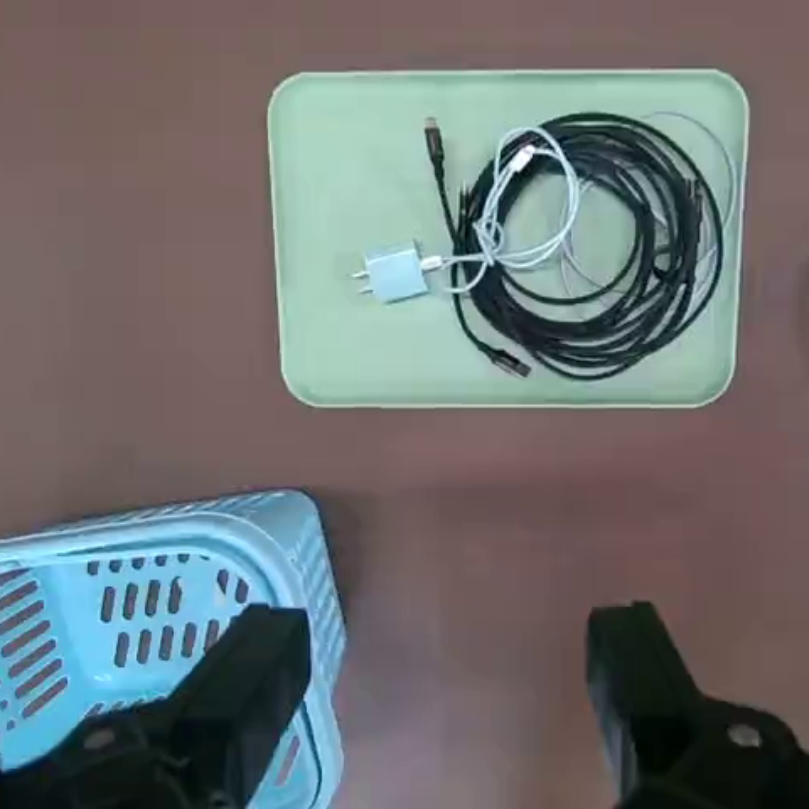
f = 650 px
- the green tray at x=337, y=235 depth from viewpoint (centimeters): 53.7
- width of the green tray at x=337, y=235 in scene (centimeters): 26.9
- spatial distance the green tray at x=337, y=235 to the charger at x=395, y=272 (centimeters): 5.6
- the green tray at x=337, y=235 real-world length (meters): 0.383
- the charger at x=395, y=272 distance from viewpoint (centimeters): 53.9
